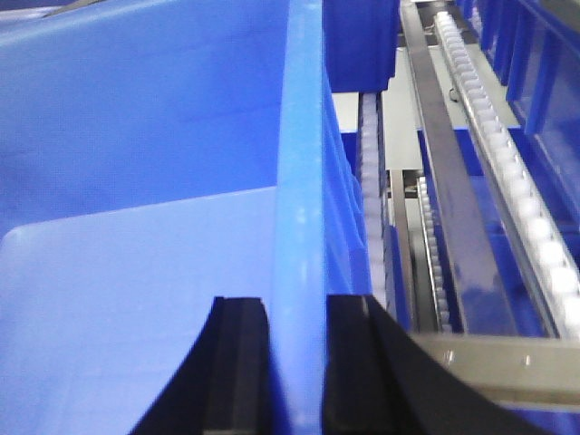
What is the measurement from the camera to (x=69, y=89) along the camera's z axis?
29.4 centimetres

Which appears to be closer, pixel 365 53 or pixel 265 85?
pixel 265 85

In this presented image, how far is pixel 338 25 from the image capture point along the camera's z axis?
22.07 inches

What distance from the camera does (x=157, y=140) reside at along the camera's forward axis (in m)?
0.295

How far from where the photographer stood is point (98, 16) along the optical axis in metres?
0.259

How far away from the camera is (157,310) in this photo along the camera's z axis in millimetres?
309

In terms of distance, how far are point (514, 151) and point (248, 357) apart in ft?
1.759

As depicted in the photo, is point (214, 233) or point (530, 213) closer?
point (214, 233)

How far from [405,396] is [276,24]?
0.692 feet

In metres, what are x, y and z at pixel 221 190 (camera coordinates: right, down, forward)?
(-0.050, -0.009, 0.334)

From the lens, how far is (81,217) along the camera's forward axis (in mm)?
355

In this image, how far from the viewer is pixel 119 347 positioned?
0.299 metres

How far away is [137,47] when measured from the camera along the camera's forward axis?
0.264 metres

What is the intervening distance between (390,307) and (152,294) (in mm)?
209

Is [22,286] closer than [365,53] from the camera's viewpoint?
Yes

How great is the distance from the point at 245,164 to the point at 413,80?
477mm

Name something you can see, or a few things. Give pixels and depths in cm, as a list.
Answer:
- roller track [497,150]: 54.9 cm

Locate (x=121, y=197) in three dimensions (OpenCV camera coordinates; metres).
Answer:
(-0.124, -0.004, 0.336)
